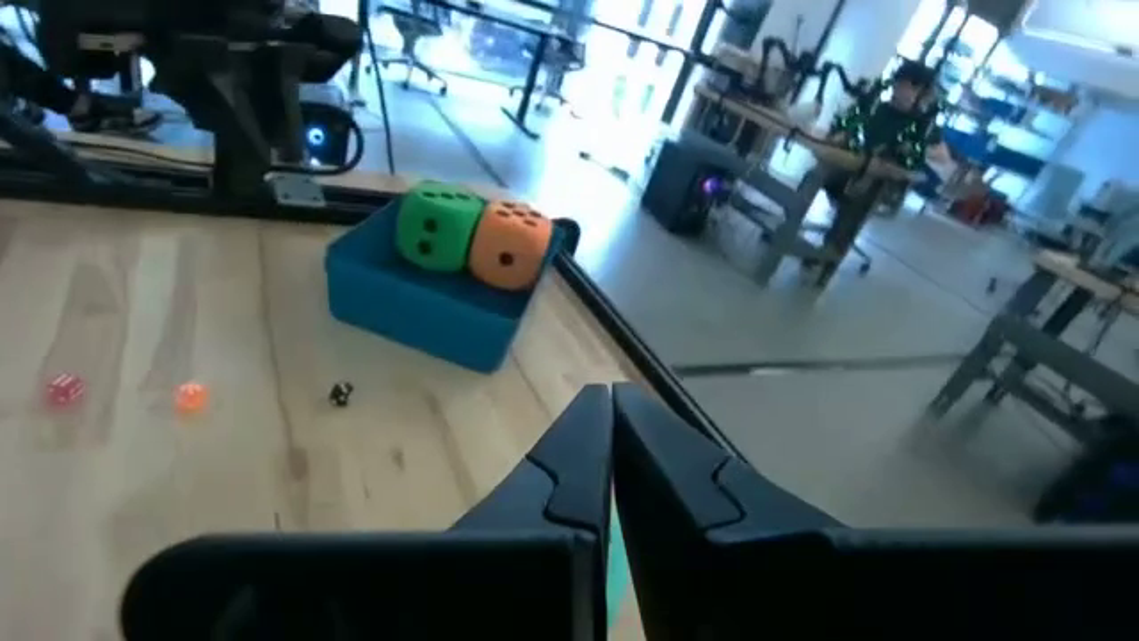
The real-world width of the bright green die at (440, 207) is close to 8.1 centimetres.
From the lens, the blue tray at (445, 314) is about 49.9 centimetres away.
The estimated distance from the bright green die at (440, 207) to the blue tray at (445, 314) is 16.7 centimetres.
